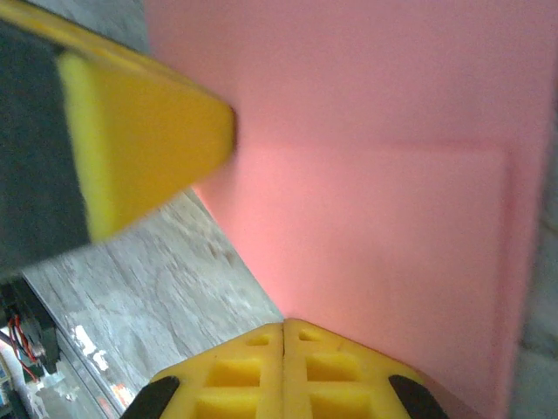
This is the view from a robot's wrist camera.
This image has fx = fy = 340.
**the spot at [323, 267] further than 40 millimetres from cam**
Yes.

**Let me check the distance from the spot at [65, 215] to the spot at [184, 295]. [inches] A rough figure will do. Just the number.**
3

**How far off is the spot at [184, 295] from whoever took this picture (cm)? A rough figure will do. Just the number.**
13

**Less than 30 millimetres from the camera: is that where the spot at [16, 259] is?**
No.

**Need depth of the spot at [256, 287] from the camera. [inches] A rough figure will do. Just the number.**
4

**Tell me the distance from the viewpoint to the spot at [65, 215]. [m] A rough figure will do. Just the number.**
0.06

